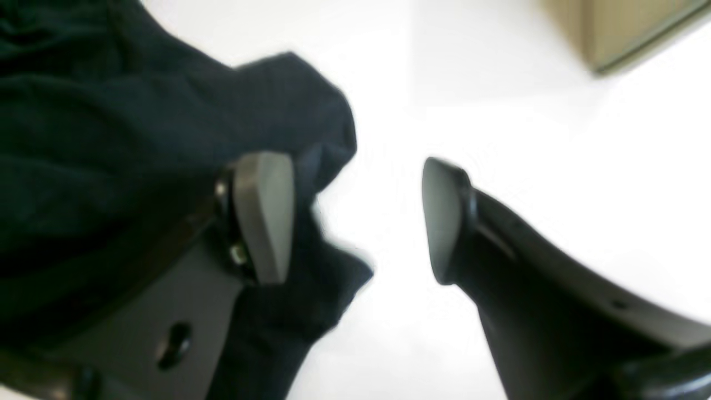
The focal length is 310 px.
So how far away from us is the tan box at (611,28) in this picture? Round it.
From the viewpoint of this photo, the tan box at (611,28) is 24 centimeters away.

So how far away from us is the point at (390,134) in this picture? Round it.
From the viewpoint of this photo, the point at (390,134) is 20 centimeters away.

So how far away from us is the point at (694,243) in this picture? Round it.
From the viewpoint of this photo, the point at (694,243) is 26 centimeters away.

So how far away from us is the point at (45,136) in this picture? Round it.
From the viewpoint of this photo, the point at (45,136) is 15 centimeters away.

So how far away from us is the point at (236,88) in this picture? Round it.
From the viewpoint of this photo, the point at (236,88) is 17 centimeters away.

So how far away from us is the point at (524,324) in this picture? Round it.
From the viewpoint of this photo, the point at (524,324) is 7 centimeters away.

